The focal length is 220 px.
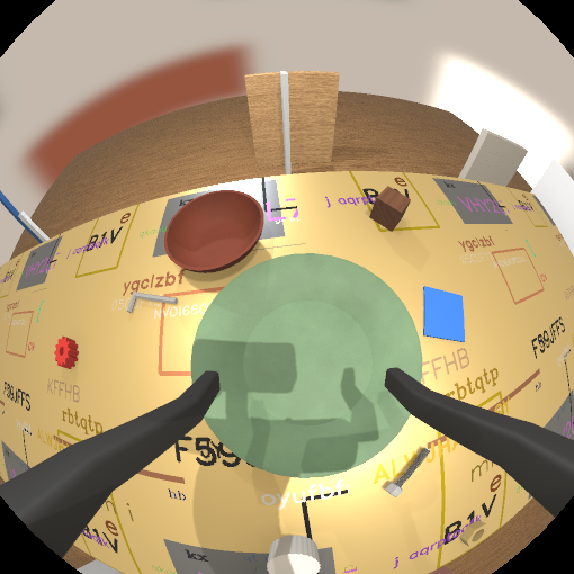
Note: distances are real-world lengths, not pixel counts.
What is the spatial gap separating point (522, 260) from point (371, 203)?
26.2 centimetres

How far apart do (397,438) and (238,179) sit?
6.381ft

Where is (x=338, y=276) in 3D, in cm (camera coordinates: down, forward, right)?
(-0.9, 18.4, 4.3)

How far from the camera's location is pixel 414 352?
5.86 inches

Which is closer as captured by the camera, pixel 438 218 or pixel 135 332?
pixel 135 332

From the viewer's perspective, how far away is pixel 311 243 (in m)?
0.215

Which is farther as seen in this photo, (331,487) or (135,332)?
(135,332)

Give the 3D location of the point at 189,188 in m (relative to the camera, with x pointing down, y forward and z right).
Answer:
(-0.852, 1.701, -0.853)

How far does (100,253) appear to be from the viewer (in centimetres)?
22.4

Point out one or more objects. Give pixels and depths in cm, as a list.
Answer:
- plate (306, 365): 16.1 cm
- bowl (214, 231): 22.2 cm
- tile (444, 315): 17.4 cm
- hex key (149, 297): 18.8 cm
- gear (69, 353): 15.3 cm
- cube (389, 208): 20.0 cm

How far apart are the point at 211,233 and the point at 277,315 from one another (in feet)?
0.374

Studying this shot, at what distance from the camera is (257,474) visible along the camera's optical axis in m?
0.127

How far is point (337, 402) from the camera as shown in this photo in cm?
14.8

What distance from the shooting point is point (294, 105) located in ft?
4.170

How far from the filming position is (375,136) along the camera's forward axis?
207.7cm

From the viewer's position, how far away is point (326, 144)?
161.7 cm

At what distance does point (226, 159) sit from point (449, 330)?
7.413 ft

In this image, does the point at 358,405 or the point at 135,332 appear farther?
the point at 135,332
